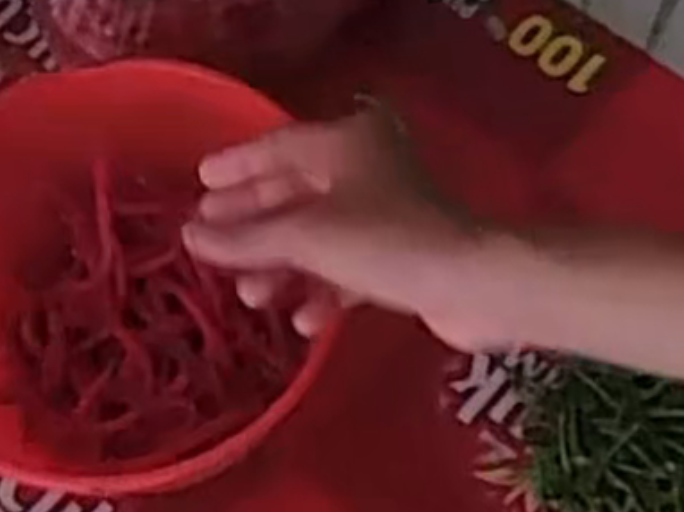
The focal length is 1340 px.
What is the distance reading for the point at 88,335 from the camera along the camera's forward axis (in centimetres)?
73.9

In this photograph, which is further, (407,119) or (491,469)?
(407,119)

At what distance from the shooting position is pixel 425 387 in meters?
0.770

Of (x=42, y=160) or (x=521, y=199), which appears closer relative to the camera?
(x=42, y=160)

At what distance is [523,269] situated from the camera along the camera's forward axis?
49.7cm

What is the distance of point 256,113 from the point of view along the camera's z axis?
2.433 feet

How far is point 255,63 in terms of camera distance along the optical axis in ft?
2.802

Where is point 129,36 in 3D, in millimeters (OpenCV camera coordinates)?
(-127, -131, 799)

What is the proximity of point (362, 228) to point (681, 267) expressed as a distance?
4.61 inches

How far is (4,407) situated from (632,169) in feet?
1.340

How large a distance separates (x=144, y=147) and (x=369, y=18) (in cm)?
20.7

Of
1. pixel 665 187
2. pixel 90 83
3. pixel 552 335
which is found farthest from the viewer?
pixel 665 187

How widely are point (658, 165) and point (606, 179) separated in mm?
33

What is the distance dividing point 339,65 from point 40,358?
0.274 meters

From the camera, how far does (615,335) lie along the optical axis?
19.58 inches

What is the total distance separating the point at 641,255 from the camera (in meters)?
0.486

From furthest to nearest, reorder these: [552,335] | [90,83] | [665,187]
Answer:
[665,187] > [90,83] > [552,335]

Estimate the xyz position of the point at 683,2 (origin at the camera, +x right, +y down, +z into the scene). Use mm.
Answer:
(255, -189, 1014)

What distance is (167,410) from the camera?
0.707 metres

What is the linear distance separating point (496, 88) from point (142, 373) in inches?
12.19

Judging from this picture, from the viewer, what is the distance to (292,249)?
521 millimetres

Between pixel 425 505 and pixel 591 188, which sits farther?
pixel 591 188

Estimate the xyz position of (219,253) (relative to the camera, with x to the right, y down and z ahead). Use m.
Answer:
(-0.050, -0.001, 0.544)
